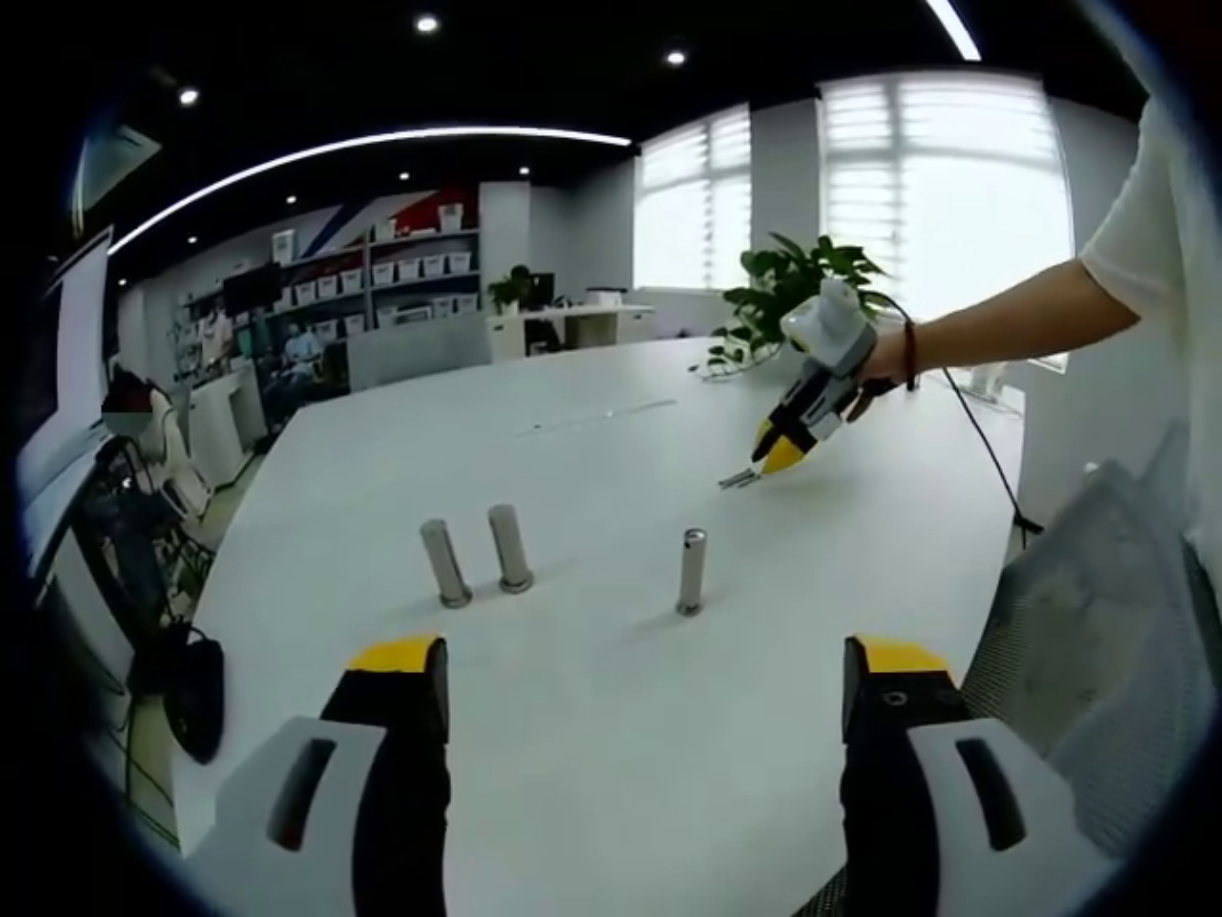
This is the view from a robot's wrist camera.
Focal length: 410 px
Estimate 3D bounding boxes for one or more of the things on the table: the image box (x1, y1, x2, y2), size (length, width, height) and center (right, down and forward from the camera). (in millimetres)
silver metal cylinder: [676, 527, 706, 617], [14, 9, 62], [51, 76, 249] mm

